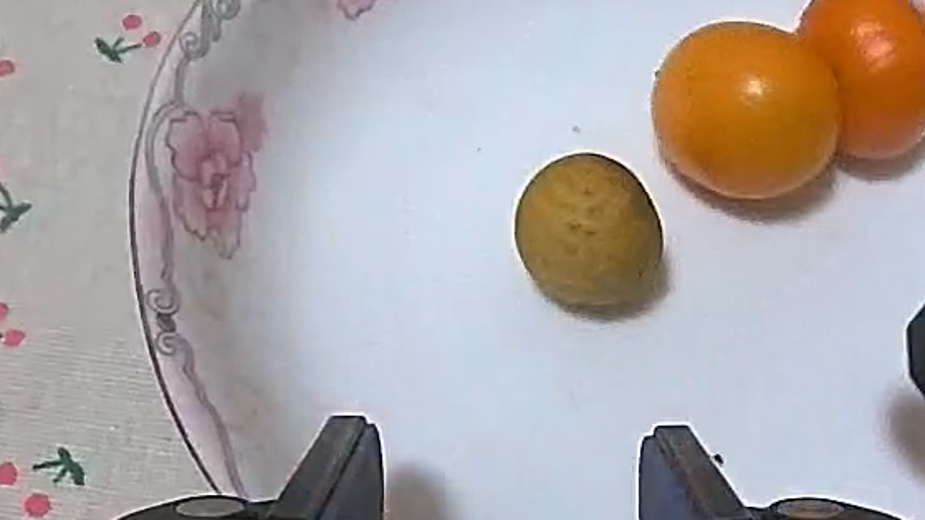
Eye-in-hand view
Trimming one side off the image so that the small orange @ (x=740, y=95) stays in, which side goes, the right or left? Left.
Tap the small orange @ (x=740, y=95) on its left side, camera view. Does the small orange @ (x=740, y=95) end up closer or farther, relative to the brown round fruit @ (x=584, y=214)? Farther.
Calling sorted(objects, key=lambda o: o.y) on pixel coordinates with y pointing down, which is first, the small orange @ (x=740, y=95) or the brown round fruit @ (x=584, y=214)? The small orange.
